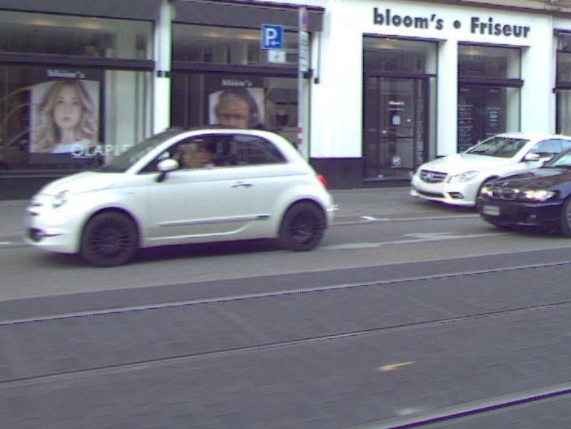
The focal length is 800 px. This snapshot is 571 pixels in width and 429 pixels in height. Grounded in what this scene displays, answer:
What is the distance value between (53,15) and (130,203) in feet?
26.5

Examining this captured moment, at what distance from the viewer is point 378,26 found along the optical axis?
17.6 metres

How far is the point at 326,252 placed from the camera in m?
9.56

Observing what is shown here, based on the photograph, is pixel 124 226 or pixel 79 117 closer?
pixel 124 226

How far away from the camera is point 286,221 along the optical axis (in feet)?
32.7

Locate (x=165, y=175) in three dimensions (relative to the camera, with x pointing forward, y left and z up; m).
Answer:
(9.22, 1.32, 0.44)

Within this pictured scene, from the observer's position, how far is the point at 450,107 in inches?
731

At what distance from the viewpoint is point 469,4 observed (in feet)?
60.7

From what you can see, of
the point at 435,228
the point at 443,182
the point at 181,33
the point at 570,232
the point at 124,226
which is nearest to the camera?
the point at 124,226

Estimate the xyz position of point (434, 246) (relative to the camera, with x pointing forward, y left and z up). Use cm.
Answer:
(967, -181, -37)

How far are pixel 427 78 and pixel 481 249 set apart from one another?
10.8 meters

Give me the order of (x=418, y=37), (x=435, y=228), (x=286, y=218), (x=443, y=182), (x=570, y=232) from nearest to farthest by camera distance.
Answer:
(x=286, y=218), (x=570, y=232), (x=435, y=228), (x=443, y=182), (x=418, y=37)

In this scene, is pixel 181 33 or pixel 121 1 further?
pixel 181 33

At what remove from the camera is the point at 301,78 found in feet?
57.9

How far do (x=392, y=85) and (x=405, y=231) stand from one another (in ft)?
47.9

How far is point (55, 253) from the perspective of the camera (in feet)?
31.9

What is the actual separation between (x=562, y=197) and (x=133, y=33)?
10.5m

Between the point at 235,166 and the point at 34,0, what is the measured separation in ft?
23.5

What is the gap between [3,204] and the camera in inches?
550

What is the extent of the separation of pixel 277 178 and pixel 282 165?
0.19m

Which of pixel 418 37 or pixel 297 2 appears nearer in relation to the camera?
pixel 297 2

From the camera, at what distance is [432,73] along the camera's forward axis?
61.5 ft

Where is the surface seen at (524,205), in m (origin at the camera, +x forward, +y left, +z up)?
(10.70, -3.27, 0.10)
